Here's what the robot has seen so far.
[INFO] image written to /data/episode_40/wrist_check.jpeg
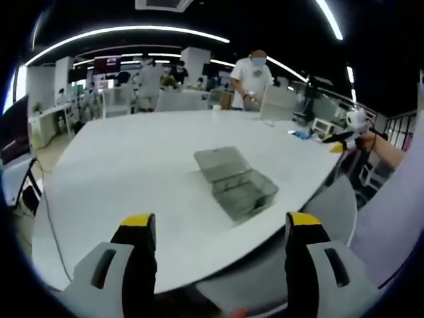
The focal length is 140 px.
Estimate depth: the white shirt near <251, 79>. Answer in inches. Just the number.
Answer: 61.6
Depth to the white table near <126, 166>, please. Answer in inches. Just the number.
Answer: 17.1
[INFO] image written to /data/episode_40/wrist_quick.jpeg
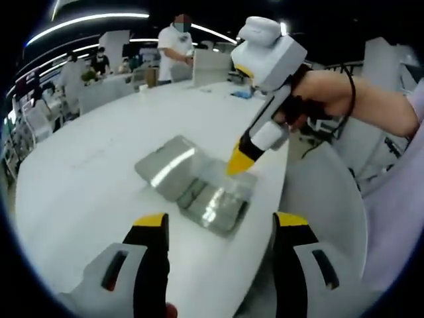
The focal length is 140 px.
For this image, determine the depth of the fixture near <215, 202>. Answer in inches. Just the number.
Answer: 12.0
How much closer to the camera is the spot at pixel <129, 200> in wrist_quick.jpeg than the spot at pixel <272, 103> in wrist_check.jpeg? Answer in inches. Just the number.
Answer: 41.4
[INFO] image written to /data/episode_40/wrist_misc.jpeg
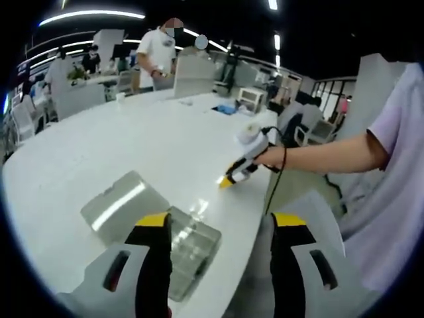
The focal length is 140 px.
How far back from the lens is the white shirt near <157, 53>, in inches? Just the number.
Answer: 43.4
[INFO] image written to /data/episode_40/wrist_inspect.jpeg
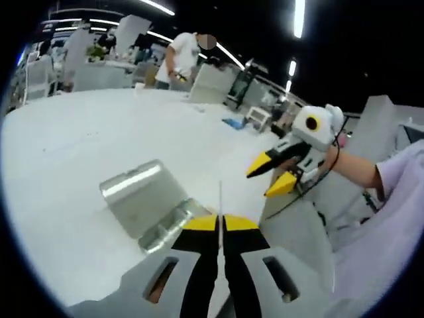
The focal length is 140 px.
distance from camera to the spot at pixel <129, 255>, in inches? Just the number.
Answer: 6.6
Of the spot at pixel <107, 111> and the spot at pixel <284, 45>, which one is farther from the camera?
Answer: spot at pixel <284, 45>
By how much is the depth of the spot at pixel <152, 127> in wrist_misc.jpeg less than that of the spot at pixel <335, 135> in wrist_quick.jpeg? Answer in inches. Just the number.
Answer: 50.0
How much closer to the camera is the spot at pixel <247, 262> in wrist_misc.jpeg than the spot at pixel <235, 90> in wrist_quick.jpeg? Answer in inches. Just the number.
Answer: 40.0
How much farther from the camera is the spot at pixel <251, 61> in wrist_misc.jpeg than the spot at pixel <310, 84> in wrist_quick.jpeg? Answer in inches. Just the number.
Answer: 176.6
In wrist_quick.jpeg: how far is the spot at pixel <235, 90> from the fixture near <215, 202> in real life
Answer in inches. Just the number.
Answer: 46.9
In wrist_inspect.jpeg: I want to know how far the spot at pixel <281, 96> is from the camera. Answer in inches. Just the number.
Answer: 193.6
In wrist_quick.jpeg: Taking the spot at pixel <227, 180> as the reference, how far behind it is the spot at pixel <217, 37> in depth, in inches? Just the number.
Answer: 146.2
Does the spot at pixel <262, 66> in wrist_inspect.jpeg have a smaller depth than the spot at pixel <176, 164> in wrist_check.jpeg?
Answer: no
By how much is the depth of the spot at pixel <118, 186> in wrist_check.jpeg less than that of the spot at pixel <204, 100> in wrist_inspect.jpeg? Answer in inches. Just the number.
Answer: 39.2
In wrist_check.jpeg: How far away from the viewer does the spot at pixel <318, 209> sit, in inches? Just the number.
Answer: 11.7
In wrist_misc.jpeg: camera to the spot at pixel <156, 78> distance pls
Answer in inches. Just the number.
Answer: 46.8
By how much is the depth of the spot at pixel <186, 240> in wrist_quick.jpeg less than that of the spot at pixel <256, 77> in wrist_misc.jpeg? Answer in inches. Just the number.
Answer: 182.4
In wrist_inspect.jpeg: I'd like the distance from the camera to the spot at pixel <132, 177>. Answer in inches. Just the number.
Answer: 9.7
